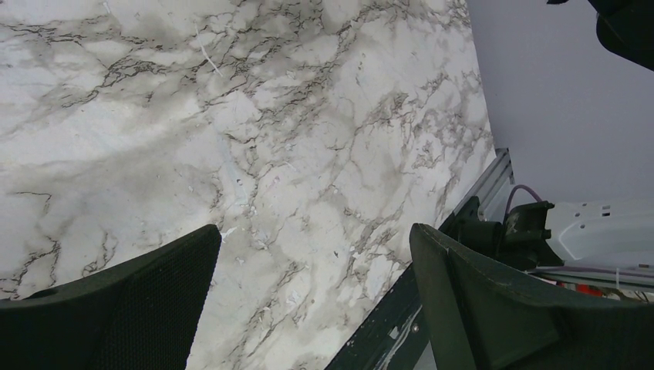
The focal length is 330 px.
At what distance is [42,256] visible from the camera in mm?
182

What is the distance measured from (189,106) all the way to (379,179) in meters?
0.238

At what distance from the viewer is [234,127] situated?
269mm

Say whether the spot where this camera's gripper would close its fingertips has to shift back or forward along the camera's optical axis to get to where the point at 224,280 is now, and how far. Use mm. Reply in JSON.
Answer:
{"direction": "forward", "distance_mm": 110}

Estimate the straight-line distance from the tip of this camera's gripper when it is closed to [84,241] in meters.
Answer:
0.146

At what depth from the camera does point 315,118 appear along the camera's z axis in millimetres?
335

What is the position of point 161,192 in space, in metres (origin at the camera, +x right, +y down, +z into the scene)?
(-0.115, 0.002, 0.227)

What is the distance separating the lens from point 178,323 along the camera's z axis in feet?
0.353

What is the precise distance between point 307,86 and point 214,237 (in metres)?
0.220

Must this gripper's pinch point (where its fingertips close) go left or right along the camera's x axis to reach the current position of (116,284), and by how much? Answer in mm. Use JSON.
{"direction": "left", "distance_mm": 45}

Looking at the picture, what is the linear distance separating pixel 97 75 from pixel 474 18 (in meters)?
0.691

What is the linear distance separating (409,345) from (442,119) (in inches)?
13.52

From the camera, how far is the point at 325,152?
0.342 metres

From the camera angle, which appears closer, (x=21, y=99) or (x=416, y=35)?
(x=21, y=99)

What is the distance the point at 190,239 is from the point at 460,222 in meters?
0.515

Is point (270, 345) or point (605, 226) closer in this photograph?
point (270, 345)

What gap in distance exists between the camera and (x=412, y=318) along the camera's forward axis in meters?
0.450

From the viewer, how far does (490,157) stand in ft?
2.261

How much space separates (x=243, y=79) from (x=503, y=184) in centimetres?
64.9

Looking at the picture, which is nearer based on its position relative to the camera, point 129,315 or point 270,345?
point 129,315

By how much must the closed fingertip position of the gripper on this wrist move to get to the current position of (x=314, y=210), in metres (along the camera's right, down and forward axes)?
(-0.008, 0.002, 0.180)

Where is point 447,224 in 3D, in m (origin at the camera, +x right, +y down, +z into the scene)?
(0.191, 0.057, 0.541)

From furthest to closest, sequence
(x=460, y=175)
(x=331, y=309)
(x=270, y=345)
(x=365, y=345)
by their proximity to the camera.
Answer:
1. (x=460, y=175)
2. (x=365, y=345)
3. (x=331, y=309)
4. (x=270, y=345)

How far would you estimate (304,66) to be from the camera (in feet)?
1.068

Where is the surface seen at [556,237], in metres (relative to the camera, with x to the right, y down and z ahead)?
(0.290, 0.062, 0.424)

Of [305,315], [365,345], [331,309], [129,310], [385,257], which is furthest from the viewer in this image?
[385,257]

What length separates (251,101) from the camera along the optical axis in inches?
11.05
